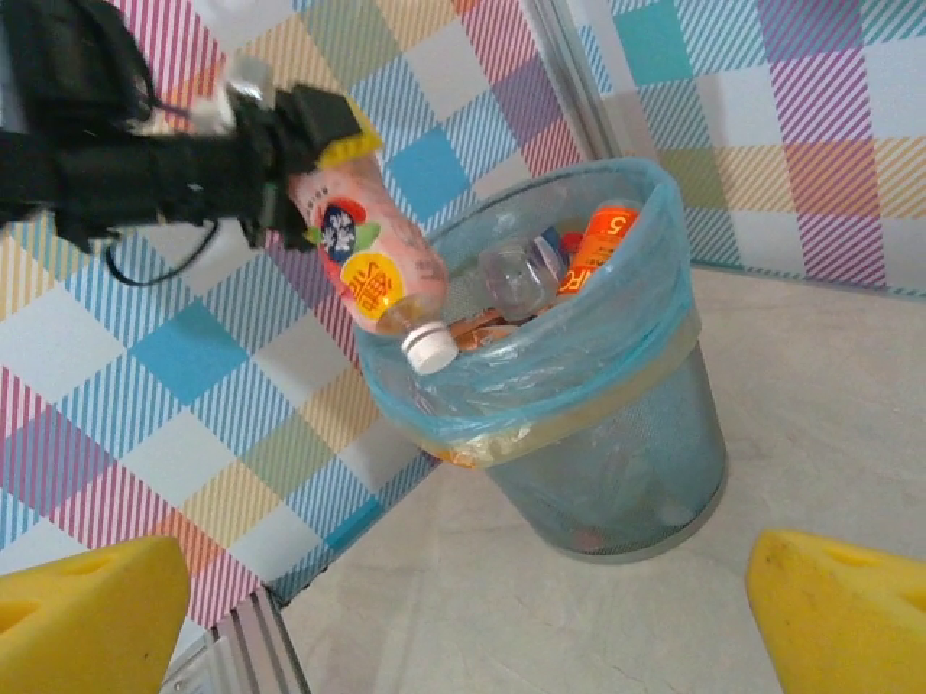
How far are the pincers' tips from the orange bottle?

36 cm

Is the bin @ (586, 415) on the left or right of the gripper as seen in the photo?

right

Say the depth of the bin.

39 cm

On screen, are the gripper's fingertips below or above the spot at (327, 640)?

above

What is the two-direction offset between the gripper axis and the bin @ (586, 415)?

right: 9 cm, then down: 14 cm

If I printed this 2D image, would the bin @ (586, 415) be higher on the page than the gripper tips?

yes

